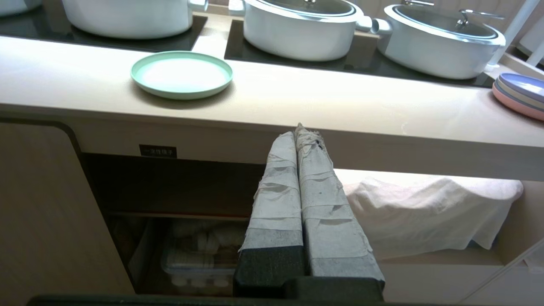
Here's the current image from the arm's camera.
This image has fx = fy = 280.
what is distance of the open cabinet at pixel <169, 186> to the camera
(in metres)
0.878 metres
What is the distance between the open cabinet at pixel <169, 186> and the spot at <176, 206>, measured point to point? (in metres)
0.084 metres
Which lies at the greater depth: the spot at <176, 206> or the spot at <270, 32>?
the spot at <176, 206>
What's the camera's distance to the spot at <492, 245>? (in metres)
1.028 metres
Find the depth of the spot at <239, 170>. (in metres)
0.970 metres
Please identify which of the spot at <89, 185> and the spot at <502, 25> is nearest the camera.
the spot at <89, 185>
